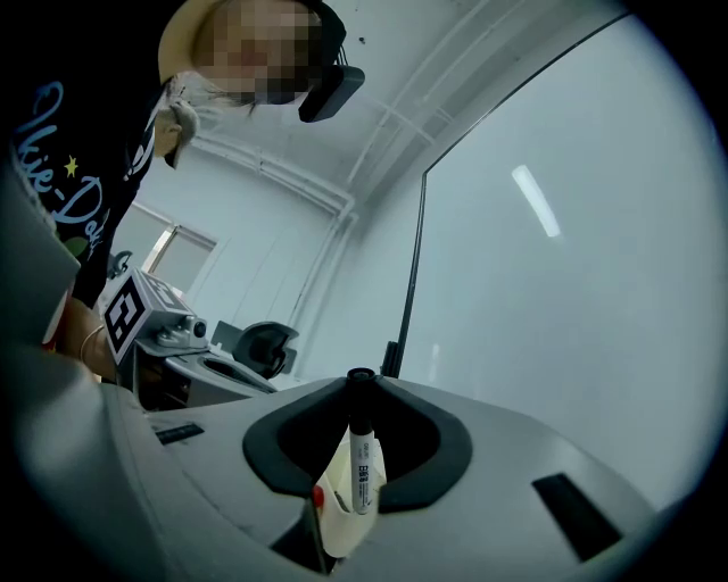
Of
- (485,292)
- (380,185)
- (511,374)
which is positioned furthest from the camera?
(380,185)

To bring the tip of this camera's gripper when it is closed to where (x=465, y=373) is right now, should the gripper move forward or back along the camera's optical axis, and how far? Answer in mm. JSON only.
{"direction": "forward", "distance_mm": 55}

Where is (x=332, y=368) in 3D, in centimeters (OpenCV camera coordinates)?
(-26.0, 62.5, 125.0)

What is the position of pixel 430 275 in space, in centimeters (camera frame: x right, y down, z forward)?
(11.5, -2.3, 29.6)

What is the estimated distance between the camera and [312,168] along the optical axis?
89.56 inches

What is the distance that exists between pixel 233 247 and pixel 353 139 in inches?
77.85

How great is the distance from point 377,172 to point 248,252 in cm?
183.5

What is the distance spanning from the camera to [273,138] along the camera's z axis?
189.5 cm

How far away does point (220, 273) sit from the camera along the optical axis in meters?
1.371

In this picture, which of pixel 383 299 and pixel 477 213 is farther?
pixel 383 299

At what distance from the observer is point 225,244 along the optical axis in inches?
57.44

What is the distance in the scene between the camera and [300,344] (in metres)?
1.552

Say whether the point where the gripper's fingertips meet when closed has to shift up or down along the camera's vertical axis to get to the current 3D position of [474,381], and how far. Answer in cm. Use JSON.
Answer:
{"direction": "down", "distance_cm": 4.3}

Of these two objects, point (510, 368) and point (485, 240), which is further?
point (485, 240)

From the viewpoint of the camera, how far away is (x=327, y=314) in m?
1.743

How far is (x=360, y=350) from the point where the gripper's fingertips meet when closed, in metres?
0.962

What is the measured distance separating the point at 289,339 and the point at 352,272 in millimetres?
1440

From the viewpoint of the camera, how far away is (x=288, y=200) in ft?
6.326

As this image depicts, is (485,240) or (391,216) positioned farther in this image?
(391,216)

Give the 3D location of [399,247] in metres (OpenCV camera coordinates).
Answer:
(0.228, -0.281, 1.137)

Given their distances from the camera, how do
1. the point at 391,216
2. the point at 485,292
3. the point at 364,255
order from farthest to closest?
the point at 364,255
the point at 391,216
the point at 485,292

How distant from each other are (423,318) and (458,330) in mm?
76

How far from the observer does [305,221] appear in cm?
195.7

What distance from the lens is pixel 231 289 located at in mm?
1388

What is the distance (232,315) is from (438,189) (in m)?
1.771

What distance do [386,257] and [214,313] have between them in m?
1.600

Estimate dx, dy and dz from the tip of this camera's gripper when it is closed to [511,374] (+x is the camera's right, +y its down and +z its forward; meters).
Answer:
(0.137, 0.024, 0.011)
